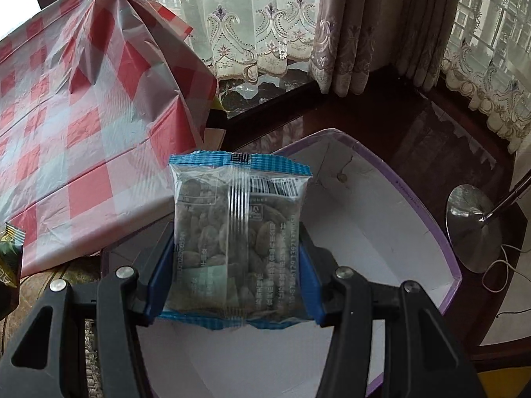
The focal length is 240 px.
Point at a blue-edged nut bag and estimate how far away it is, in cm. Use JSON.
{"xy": [237, 202], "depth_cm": 10.9}
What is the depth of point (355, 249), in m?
0.284
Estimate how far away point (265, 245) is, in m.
0.103
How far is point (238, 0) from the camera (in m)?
0.753
